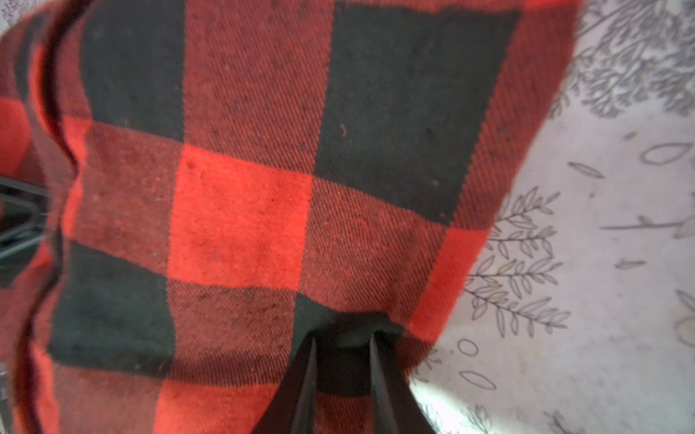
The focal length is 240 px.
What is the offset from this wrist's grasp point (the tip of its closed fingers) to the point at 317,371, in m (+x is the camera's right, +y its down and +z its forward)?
(-0.010, 0.009, 0.003)

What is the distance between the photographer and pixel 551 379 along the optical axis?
77mm

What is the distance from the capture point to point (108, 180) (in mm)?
80

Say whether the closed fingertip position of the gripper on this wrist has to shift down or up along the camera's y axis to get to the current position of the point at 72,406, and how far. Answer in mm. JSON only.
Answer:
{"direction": "down", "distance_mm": 23}

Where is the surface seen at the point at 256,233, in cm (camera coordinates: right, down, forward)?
(-3.0, 0.7, 8.4)

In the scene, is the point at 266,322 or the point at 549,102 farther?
the point at 266,322

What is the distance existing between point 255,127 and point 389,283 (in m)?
0.067

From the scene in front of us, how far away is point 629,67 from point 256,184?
0.106 meters

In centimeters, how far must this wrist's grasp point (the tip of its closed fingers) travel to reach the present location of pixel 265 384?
3.7

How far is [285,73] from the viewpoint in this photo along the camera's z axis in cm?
6.7

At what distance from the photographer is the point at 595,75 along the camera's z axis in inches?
2.58

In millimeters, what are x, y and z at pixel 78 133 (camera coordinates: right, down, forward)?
(-86, -24, 78)

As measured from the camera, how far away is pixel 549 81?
0.069 m

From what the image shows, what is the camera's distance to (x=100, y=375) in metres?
0.095

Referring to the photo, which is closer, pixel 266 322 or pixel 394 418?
pixel 394 418

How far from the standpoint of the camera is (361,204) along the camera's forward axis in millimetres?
79

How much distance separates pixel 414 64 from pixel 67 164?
0.377 ft

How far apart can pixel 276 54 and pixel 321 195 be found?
39 millimetres

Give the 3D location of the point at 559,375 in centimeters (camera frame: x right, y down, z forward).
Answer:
(6.8, 4.8, 7.6)

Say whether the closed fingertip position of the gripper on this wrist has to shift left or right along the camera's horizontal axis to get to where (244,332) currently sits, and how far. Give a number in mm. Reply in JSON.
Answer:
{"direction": "left", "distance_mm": 39}

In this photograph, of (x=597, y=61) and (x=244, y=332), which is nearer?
(x=597, y=61)

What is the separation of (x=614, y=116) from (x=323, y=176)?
80mm

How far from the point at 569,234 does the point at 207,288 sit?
0.394 feet

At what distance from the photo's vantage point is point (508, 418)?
0.084 m

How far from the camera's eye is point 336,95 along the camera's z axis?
0.067 meters
